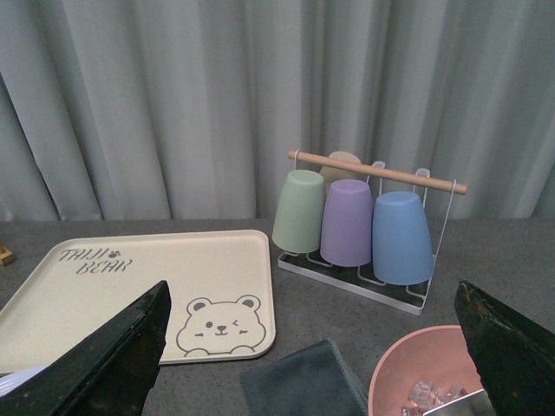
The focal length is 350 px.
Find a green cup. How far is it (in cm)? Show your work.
Pixel: (297, 223)
Opposite edges: (294, 252), (303, 170)
Size in pixels = √((303 − 294)² + (252 − 170)²) = 82 px
Actual size ≈ 12.1 cm
Distance from the camera = focal length × actual size ÷ size in pixels = 350 × 12.1 ÷ 82 = 51.6 cm
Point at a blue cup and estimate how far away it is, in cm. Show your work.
Pixel: (401, 242)
Opposite edges: (402, 191), (402, 284)
Size in pixels = 284 − 191 = 93 px
Actual size ≈ 11.6 cm
Distance from the camera = focal length × actual size ÷ size in pixels = 350 × 11.6 ÷ 93 = 43.7 cm
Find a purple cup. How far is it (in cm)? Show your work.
Pixel: (345, 244)
Opposite edges: (345, 266), (347, 179)
Size in pixels = √((347 − 345)² + (266 − 179)²) = 87 px
Actual size ≈ 11.7 cm
Distance from the camera = focal length × actual size ÷ size in pixels = 350 × 11.7 ÷ 87 = 47.1 cm
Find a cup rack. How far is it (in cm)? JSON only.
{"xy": [359, 281], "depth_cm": 51.4}
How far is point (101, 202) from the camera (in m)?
0.693
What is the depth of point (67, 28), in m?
0.527
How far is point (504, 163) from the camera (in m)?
0.666
